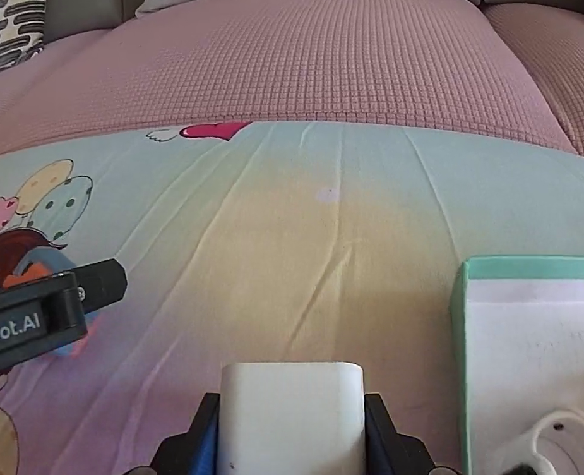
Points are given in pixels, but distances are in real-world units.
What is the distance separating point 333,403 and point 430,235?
0.12m

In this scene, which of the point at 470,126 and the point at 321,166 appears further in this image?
the point at 470,126

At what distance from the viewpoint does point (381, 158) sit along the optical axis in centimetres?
22.8

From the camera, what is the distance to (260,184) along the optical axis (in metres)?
0.22

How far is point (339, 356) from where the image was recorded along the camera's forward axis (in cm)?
15.2

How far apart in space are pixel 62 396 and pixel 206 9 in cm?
57.0

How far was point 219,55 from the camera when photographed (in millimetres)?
380

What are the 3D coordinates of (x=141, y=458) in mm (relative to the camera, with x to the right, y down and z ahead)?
(-63, 89, 132)

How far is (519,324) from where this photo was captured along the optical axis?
14.4cm

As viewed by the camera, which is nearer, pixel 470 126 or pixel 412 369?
pixel 412 369

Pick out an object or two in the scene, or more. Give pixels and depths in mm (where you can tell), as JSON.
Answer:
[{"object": "toy block", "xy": [41, 264]}, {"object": "white plug charger", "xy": [292, 434], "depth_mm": 89}, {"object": "teal-rimmed tray", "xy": [464, 362], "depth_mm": 115}, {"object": "white round gadget", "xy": [571, 463], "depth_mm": 102}]

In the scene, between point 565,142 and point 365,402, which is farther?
point 565,142

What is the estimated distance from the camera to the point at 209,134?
0.27 meters

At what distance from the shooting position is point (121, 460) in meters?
0.13

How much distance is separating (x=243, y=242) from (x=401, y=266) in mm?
79

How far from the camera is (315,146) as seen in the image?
24.3 cm

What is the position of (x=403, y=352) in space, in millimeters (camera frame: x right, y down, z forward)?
(46, 46, 149)

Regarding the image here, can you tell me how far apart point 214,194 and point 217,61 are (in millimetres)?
218
